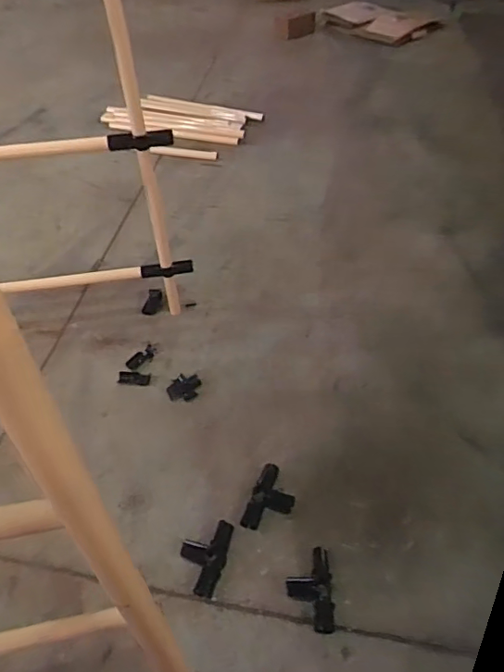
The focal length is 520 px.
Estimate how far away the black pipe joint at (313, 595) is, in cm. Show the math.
Endpoints: (316, 546), (324, 634)
True span ≈ 16.1 cm
Span in the image = √((324 − 316)² + (634 − 546)²) = 88 px
Depth = focal length × true span / span in the image = 520 × 16.1 / 88 = 95.1 cm
